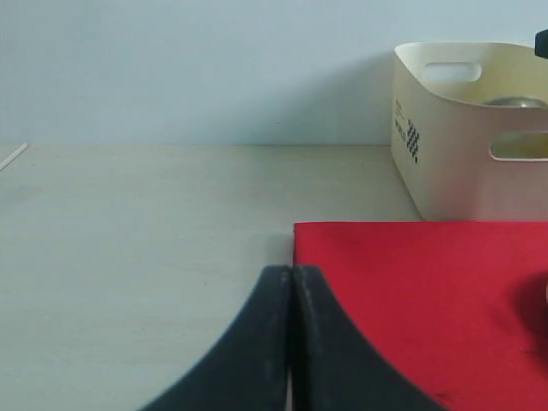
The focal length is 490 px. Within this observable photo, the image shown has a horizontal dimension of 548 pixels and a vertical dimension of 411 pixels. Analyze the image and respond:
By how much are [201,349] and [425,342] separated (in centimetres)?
15.9

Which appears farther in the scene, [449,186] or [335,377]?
[449,186]

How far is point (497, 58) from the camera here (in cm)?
59.0

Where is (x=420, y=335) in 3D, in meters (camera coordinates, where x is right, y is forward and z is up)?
(0.103, 0.353, -0.090)

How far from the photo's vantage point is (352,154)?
64.8 centimetres

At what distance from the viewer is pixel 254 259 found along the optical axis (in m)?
0.457

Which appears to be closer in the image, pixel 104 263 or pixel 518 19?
pixel 104 263

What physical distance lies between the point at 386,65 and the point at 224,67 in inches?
8.08

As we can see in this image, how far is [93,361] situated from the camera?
36.5cm

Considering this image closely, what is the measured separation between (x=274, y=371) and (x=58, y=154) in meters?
0.663

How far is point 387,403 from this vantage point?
0.066 metres

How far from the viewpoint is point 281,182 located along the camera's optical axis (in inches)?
22.99

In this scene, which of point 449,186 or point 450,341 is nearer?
point 450,341

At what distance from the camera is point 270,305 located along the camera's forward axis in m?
0.096

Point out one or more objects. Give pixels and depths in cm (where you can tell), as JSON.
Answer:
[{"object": "red cloth", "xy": [423, 302], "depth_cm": 38.0}, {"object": "tabletop", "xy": [123, 232], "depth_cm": 50.2}, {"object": "pale bowl", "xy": [514, 103]}]

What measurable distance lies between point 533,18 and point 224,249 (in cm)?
45.5

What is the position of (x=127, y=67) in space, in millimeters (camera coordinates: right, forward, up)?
(-186, 626, 175)

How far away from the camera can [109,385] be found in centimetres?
34.7
